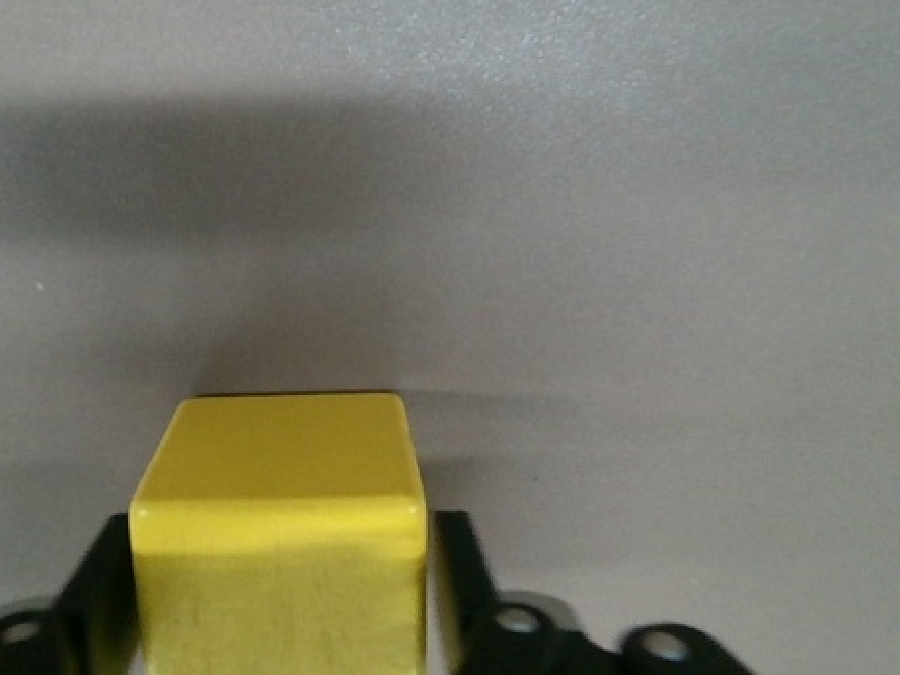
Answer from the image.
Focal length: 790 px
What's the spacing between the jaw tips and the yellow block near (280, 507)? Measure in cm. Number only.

4.0

